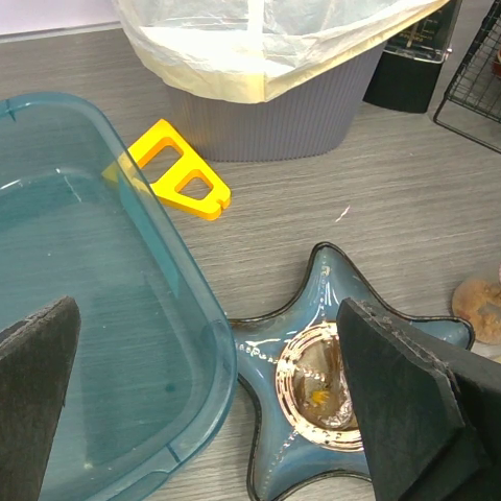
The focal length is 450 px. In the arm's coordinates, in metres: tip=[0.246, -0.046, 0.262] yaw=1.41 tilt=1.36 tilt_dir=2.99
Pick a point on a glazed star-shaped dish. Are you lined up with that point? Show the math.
Glazed star-shaped dish: pixel (324, 277)
Spot straight below the gripper: (224, 400)
Offset right in the picture ~ 0.086 m
Offset up in the picture ~ 0.111 m
Picture right, in the arm's axes = (cos(yaw), sin(yaw)) = (cos(1.41), sin(1.41)) = (0.160, 0.987)
Picture up, in the arm's axes = (-sin(yaw), cos(yaw)) = (-0.987, 0.160)
Move = offset right * picture right + offset up * picture up = 0.086 * (0.160, 0.987) + 0.111 * (-0.987, 0.160) = (-0.096, 0.103) m
Goal = tip + move = (0.246, -0.046) + (-0.096, 0.103) = (0.150, 0.057) m
Distance to move = sqrt((-0.096)**2 + 0.103**2) = 0.141 m
Lined up (within 0.02 m)? 0.141 >= 0.02, so no
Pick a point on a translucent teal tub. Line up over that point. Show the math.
Translucent teal tub: pixel (42, 271)
Spot straight below the gripper: (224, 400)
Offset right in the picture ~ -0.180 m
Offset up in the picture ~ 0.135 m
Picture right, in the arm's axes = (cos(yaw), sin(yaw)) = (cos(1.41), sin(1.41)) = (0.160, 0.987)
Picture up, in the arm's axes = (-sin(yaw), cos(yaw)) = (-0.987, 0.160)
Move = offset right * picture right + offset up * picture up = -0.180 * (0.160, 0.987) + 0.135 * (-0.987, 0.160) = (-0.162, -0.156) m
Goal = tip + move = (0.246, -0.046) + (-0.162, -0.156) = (0.084, -0.202) m
Distance to move = sqrt((-0.162)**2 + (-0.156)**2) = 0.225 m
Lined up already (within 0.02 m)? 0.225 >= 0.02, so no
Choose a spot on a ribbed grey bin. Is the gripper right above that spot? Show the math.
Ribbed grey bin: pixel (270, 115)
Spot straight below the gripper: (224, 400)
Offset right in the picture ~ 0.044 m
Offset up in the picture ~ 0.257 m
Picture right, in the arm's axes = (cos(yaw), sin(yaw)) = (cos(1.41), sin(1.41)) = (0.160, 0.987)
Picture up, in the arm's axes = (-sin(yaw), cos(yaw)) = (-0.987, 0.160)
Move = offset right * picture right + offset up * picture up = 0.044 * (0.160, 0.987) + 0.257 * (-0.987, 0.160) = (-0.247, 0.085) m
Goal = tip + move = (0.246, -0.046) + (-0.247, 0.085) = (-0.001, 0.039) m
Distance to move = sqrt((-0.247)**2 + 0.085**2) = 0.261 m
Lined up (within 0.02 m)? 0.261 >= 0.02, so no
